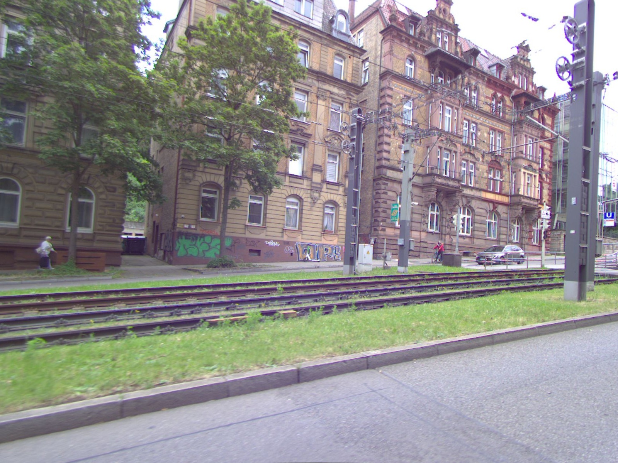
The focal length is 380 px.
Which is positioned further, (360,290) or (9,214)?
(9,214)

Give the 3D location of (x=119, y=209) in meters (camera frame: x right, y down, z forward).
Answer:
(-10.01, -1.12, 20.36)

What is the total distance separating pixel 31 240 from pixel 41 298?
12.0 m

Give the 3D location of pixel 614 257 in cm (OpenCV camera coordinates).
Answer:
(2398, 197, 2924)

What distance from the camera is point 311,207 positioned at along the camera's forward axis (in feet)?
86.8

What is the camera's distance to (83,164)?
19577 mm

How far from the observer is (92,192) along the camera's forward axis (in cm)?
1991

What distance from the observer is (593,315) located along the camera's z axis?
6774 mm

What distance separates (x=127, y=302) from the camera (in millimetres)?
8408

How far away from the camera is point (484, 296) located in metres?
8.86

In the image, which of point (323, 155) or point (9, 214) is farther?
point (323, 155)

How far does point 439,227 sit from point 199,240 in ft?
69.3

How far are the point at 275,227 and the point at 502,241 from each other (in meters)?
25.6

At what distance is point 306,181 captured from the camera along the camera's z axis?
26.4 meters

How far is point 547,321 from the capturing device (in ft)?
20.0

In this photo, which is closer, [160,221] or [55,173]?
[55,173]

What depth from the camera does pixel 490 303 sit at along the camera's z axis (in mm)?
7737

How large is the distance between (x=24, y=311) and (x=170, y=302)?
2.61 meters

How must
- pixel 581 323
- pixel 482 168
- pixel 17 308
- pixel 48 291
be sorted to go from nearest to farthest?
pixel 581 323 < pixel 17 308 < pixel 48 291 < pixel 482 168

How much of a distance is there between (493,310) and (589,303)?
265 cm

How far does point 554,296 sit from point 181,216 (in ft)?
61.3

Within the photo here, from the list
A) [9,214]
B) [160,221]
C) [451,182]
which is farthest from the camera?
[451,182]

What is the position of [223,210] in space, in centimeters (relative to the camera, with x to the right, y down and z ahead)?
(-446, -107, 1992)
